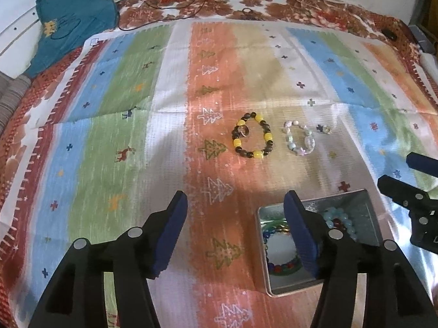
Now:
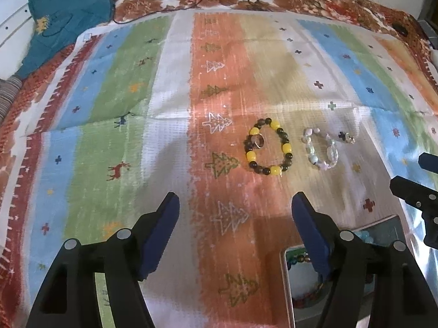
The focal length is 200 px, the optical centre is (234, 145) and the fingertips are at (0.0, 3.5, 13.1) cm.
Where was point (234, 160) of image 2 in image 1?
[223, 146]
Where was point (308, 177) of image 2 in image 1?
[286, 161]
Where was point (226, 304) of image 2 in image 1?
[212, 266]
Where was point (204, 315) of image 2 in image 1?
[192, 276]
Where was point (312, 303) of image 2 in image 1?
[290, 271]
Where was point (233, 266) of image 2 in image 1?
[219, 232]
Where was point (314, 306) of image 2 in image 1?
[292, 275]
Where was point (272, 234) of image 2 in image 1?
[253, 206]
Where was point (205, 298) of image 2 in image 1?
[194, 260]
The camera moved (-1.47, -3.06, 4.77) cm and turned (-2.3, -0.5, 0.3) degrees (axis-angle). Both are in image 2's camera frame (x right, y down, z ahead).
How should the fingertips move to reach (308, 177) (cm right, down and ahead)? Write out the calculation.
In image 1: (286, 161)
Lens distortion: too large to triangulate
Estimated depth ≈ 24.4 cm
Right of the camera ≈ 9.5 cm
Down from the camera ≈ 4.2 cm
From the fingertips = (right, down, depth) - fingertips = (9.5, 4.2, 24.4) - (0.0, 3.5, 13.1) = (9.5, 0.7, 11.3) cm
If I closed now, would that point be between the fingertips? no
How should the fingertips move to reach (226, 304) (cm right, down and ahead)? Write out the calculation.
In image 1: (212, 266)
Lens distortion: too large to triangulate
Estimated depth ≈ 15.5 cm
Right of the camera ≈ -0.8 cm
Down from the camera ≈ 16.1 cm
From the fingertips = (right, down, depth) - fingertips = (-0.8, 16.1, 15.5) - (0.0, 3.5, 13.1) = (-0.8, 12.6, 2.4) cm
If I closed now, would that point be between the fingertips? no
